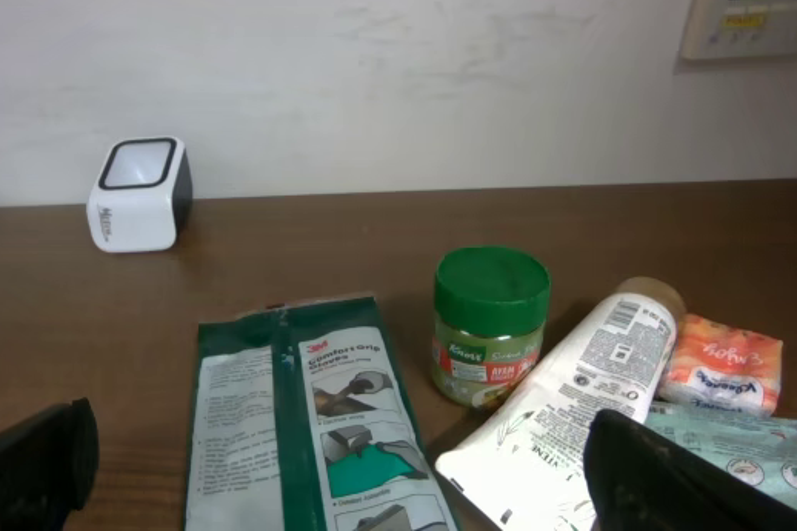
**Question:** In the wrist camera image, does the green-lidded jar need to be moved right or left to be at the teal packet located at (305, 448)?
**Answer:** Left

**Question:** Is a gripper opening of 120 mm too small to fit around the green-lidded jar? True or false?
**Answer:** False

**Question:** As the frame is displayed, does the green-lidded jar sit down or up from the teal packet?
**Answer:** Up

